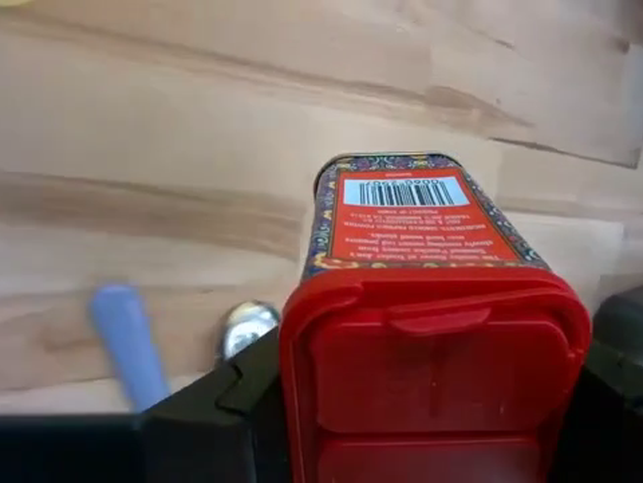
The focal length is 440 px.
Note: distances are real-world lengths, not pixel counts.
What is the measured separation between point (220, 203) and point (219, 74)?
5.5 cm

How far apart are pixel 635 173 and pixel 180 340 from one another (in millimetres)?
354

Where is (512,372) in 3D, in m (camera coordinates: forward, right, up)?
(0.062, 0.028, -0.019)

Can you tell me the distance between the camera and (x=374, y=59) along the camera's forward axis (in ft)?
0.71

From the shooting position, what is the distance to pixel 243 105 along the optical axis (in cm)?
19.8

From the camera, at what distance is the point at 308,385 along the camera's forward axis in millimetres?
66

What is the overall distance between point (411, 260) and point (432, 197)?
3.0 centimetres

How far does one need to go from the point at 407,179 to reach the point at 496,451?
0.06m

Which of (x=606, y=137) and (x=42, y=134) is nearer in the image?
(x=42, y=134)

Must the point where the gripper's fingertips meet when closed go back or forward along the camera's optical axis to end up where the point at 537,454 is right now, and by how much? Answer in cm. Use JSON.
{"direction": "back", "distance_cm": 3.9}

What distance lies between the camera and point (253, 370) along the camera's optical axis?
0.07 m

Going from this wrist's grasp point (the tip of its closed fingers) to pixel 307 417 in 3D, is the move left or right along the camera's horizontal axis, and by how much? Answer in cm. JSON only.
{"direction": "left", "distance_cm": 2.4}

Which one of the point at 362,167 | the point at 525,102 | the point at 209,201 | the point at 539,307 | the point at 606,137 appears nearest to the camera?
the point at 539,307

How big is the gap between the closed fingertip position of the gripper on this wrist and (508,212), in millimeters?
201

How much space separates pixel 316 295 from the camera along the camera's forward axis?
0.200 ft

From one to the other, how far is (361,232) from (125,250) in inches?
5.75

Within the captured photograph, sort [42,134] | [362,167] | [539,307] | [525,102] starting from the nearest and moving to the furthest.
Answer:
[539,307] < [362,167] < [42,134] < [525,102]

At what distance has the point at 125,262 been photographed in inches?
7.61

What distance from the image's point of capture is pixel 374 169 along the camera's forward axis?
0.11 metres

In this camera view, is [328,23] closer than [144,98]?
No

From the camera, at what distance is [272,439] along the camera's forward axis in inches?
2.68

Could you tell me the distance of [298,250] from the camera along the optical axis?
22.3 centimetres

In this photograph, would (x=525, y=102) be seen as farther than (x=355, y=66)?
Yes

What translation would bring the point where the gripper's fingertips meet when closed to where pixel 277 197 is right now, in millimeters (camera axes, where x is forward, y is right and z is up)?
(106, -42, 41)

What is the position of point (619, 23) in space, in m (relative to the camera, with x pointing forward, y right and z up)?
(0.282, 0.209, 0.153)

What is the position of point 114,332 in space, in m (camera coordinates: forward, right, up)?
(0.191, -0.086, -0.038)
